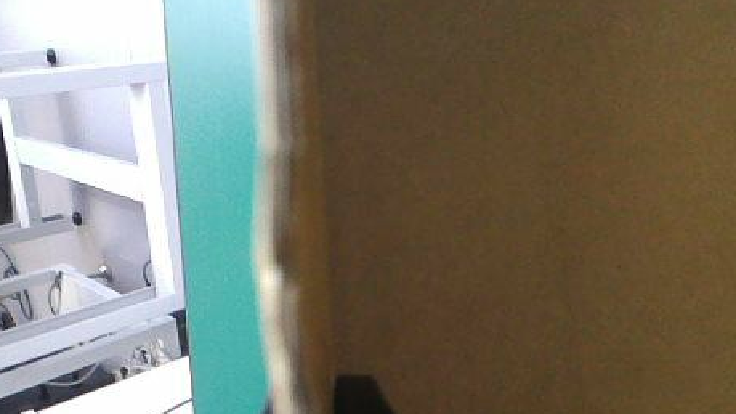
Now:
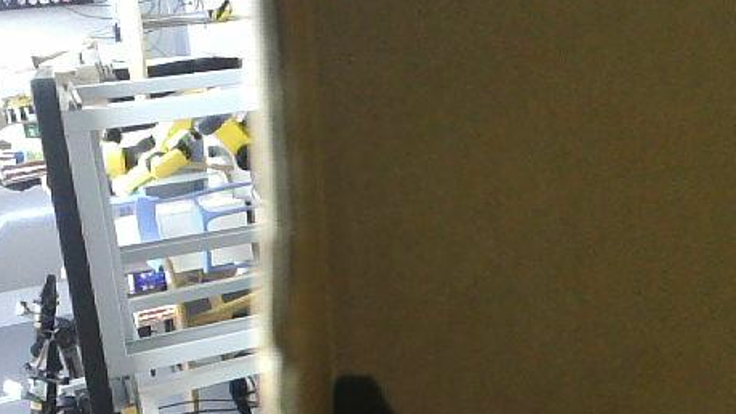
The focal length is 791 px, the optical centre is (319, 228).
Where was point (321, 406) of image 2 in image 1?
on the gripper
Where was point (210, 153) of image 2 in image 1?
out of view
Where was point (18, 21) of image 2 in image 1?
out of view
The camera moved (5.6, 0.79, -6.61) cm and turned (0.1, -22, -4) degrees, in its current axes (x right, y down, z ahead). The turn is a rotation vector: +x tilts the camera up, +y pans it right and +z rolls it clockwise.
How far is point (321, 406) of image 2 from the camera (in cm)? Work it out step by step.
Same point in image 1: it moves with the camera, so can't triangulate
Depth ≈ 10.6 cm
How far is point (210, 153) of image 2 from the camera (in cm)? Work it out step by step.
Same point in image 1: out of view, so can't triangulate
Depth ≈ 374.9 cm
